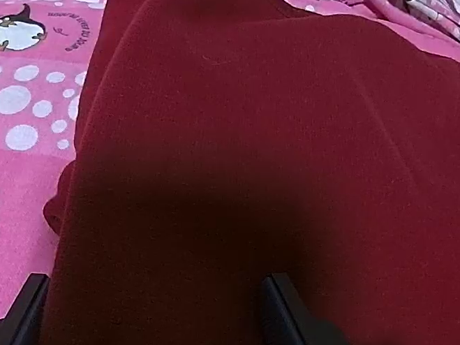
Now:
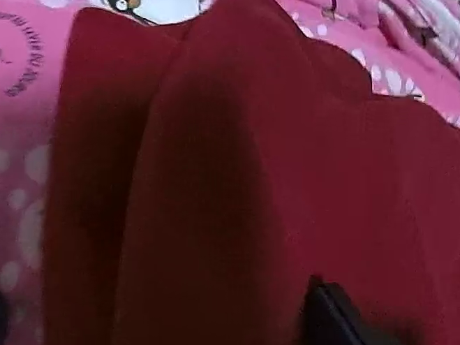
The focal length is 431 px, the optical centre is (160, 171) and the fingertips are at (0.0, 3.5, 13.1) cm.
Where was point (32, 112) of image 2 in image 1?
[82, 57]
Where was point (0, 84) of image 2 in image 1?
[61, 45]
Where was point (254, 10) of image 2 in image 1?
out of view
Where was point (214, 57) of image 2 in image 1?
out of view
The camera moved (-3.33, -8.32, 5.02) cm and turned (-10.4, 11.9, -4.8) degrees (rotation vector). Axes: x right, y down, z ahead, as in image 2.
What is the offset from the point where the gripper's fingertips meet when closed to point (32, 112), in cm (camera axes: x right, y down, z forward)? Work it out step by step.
Same point in image 1: (82, 57)
Lens distortion: small
Corrected for the turn = (82, 57) rotated by (10.4, -11.9, 4.8) degrees = (-10, -54)
Parallax in y = -54 − 112 = -166 px
Pixels from centre = -54 − 171 = -225 px
Depth = (focal length × move down − pixels from centre × move ahead) / parallax = (431 × (-8.32) − (-225) × 5.02) / (-166) = (-3585.92 − (-1129.5)) / (-166) = -2456.42 / (-166) = 14.8 cm
Right of the camera ≈ -4.6 cm
Down from the camera ≈ -2.1 cm
From the fingertips = (right, down, depth) − fingertips = (-4.6, -2.1, 14.8) − (0.0, 3.5, 13.1) = (-4.6, -5.6, 1.7) cm
Between the fingers? no
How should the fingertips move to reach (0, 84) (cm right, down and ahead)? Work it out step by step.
Same point in image 1: (61, 45)
Lens distortion: noticeable, but triangulation still works here
Corrected for the turn = (61, 45) rotated by (10.4, -11.9, 4.8) degrees = (-35, -73)
Parallax in y = -73 − 84 = -157 px
Pixels from centre = -73 − 171 = -244 px
Depth = (focal length × move down − pixels from centre × move ahead) / parallax = (431 × (-8.32) − (-244) × 5.02) / (-157) = (-3585.92 − (-1224.88)) / (-157) = -2361.04 / (-157) = 15.0 cm
Right of the camera ≈ -6.0 cm
Down from the camera ≈ -3.3 cm
From the fingertips = (right, down, depth) − fingertips = (-6.0, -3.3, 15.0) − (0.0, 3.5, 13.1) = (-6.0, -6.8, 1.9) cm
Between the fingers? no
